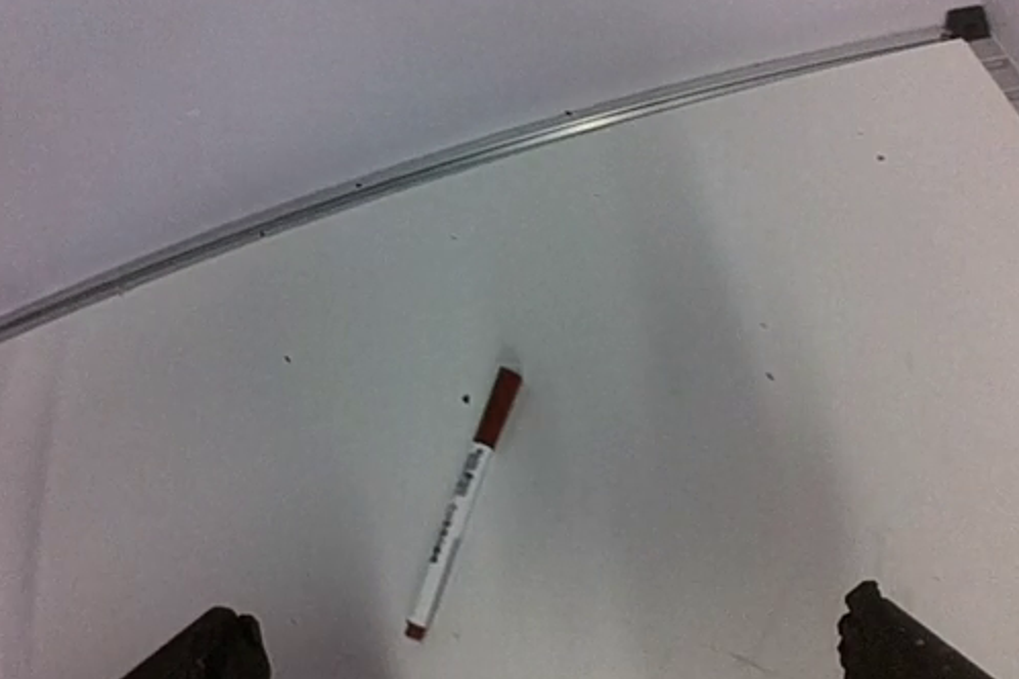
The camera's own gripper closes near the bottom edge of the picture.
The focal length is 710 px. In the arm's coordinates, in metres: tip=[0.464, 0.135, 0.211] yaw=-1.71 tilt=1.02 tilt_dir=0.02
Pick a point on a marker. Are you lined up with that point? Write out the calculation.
Marker: pixel (508, 381)
Going straight down, the gripper lands at: (677, 668)
Error right in the picture: about -0.072 m
Error up in the picture: about 0.140 m
Picture right, in the arm's axes = (cos(yaw), sin(yaw)) = (cos(-1.71), sin(-1.71)) = (-0.139, -0.990)
Picture up, in the arm's axes = (-sin(yaw), cos(yaw)) = (0.990, -0.139)
Move = error right * picture right + error up * picture up = -0.072 * (-0.139, -0.990) + 0.140 * (0.990, -0.139) = (0.149, 0.052) m
Goal = tip + move = (0.464, 0.135) + (0.149, 0.052) = (0.613, 0.187) m
Length of the move = sqrt(0.149^2 + 0.052^2) = 0.158 m
Lined up (within 0.02 m)? 0.158 >= 0.02, so no
